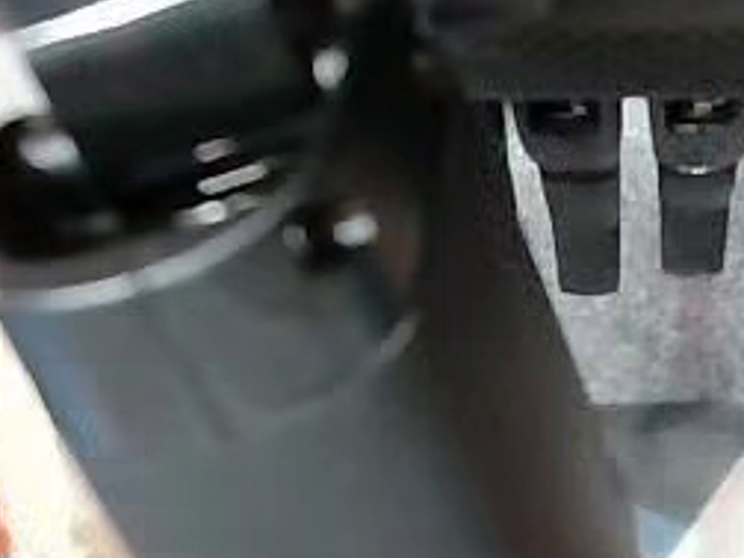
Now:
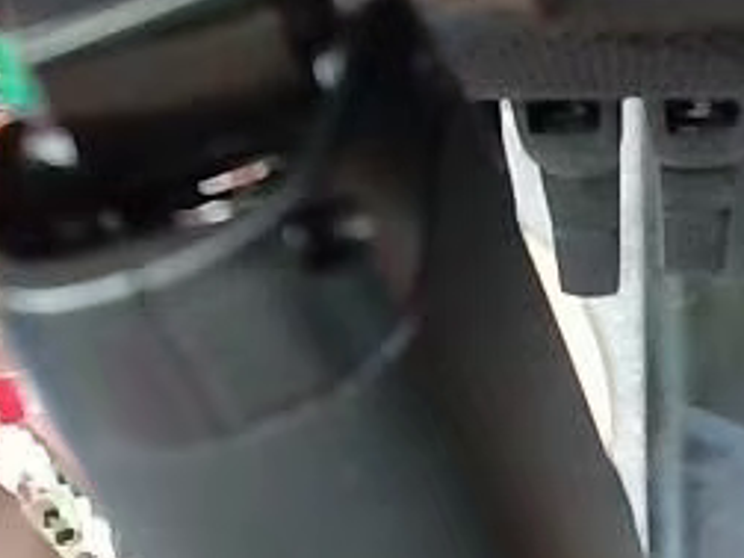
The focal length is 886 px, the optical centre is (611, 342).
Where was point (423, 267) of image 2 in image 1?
on the gripper
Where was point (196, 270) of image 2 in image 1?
on the gripper
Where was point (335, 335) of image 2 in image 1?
on the gripper
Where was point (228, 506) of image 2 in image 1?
on the gripper
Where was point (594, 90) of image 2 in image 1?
on the gripper
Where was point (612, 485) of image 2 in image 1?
on the gripper
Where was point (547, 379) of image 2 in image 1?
on the gripper
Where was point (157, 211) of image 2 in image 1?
on the gripper
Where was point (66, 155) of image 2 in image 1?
on the gripper
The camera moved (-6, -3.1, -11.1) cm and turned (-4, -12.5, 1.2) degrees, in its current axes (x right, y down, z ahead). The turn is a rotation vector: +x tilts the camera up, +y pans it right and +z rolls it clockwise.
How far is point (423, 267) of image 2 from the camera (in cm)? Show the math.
Same point in image 1: it moves with the camera, so can't triangulate
Depth ≈ 5.6 cm
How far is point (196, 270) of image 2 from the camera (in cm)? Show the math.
Same point in image 1: it moves with the camera, so can't triangulate
Depth ≈ 4.8 cm
